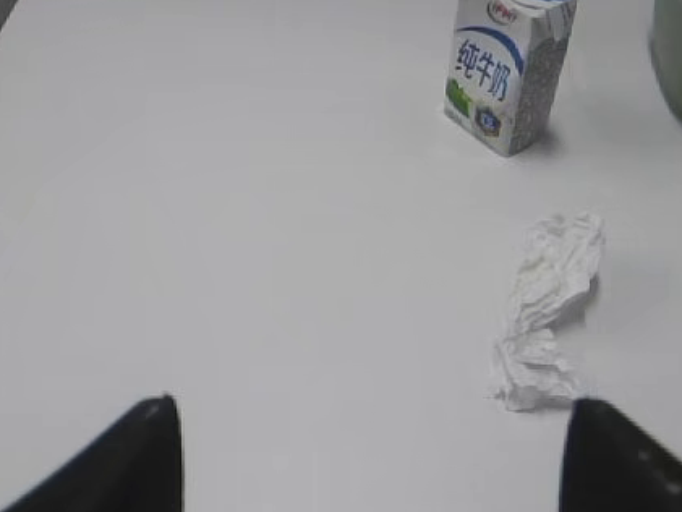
**Do you think point (x=5, y=410) or point (x=420, y=261) is closer to the camera?**
Point (x=5, y=410).

**For the log: distance between point (x=420, y=261) and point (x=5, y=410)?**
About 23.2 cm.

**Depth reading at point (x=387, y=64)?**
About 59.5 cm.

